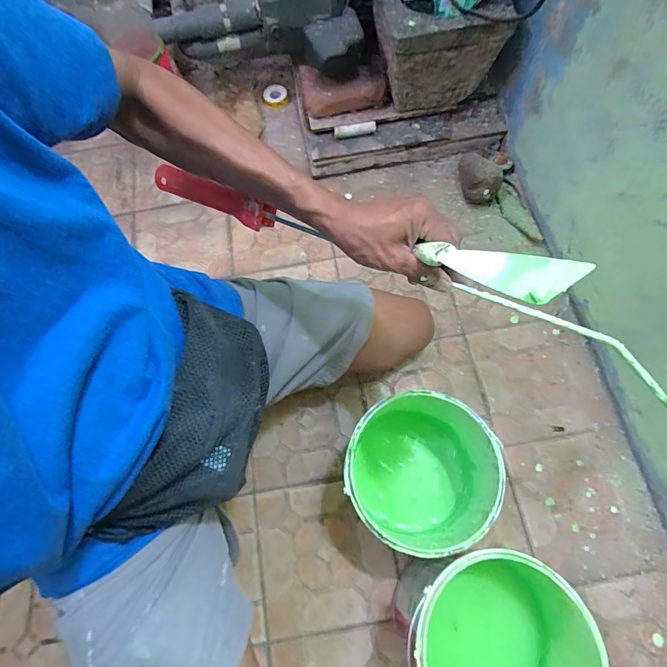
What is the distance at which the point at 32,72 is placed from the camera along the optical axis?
0.779 ft

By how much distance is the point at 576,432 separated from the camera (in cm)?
63.7

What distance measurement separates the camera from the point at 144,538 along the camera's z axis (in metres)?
0.380

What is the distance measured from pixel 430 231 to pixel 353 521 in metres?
0.472

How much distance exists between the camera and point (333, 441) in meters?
0.656

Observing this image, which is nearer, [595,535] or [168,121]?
[168,121]

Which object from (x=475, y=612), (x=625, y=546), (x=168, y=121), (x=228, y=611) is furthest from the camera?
(x=625, y=546)

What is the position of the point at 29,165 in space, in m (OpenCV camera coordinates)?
(-0.181, -0.100, 0.235)

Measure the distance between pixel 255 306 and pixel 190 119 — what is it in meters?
0.221

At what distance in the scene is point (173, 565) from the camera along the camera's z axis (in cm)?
38.5

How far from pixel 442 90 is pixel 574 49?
9.01 inches

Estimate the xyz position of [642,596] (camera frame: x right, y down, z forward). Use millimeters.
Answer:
(437, 372, 559)

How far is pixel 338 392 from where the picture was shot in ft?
2.241

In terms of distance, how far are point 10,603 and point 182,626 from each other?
1.411 ft

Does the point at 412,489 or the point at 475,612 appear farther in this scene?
the point at 412,489

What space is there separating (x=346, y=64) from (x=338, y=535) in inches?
32.81

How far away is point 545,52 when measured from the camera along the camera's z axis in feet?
2.230

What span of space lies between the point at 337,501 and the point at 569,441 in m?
0.384

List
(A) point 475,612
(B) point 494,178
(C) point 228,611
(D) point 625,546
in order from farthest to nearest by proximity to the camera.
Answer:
(B) point 494,178
(D) point 625,546
(A) point 475,612
(C) point 228,611

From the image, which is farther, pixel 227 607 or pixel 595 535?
pixel 595 535

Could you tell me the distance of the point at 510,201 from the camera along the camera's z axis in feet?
2.645

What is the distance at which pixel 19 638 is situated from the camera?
56.8cm

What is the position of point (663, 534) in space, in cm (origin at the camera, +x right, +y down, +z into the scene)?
(48.7, 29.7, 58.4)
